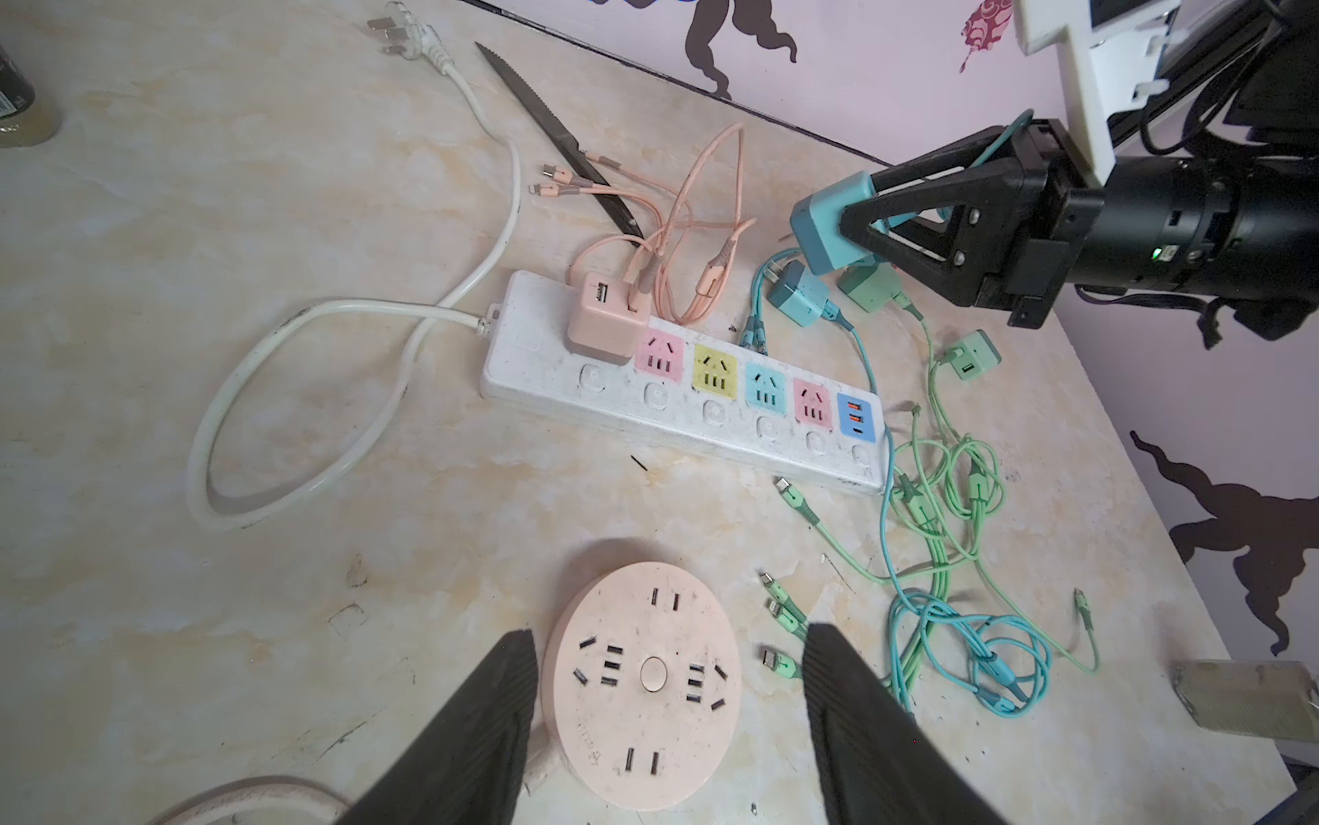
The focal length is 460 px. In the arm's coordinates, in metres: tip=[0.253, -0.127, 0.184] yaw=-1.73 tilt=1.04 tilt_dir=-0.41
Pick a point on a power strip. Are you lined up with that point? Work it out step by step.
Power strip: at (703, 397)
Going straight down, the gripper lands at: (533, 666)
Error right in the image ≈ 0.087 m
Error up in the image ≈ 0.149 m
Image right, in the arm's axes = (cos(yaw), sin(yaw)) = (cos(-1.73), sin(-1.73)) = (-0.159, -0.987)
Image up, in the arm's axes = (-sin(yaw), cos(yaw)) = (0.987, -0.159)
Move = error right × image right + error up × image up = 0.087 × (-0.159, -0.987) + 0.149 × (0.987, -0.159) = (0.133, -0.110) m
Goal = tip + move = (0.253, -0.127) + (0.133, -0.110) = (0.386, -0.237) m
Distance to move = √(0.133² + (-0.110)²) = 0.173 m
Lined up (within 0.02 m)? 0.173 ≥ 0.02, so no
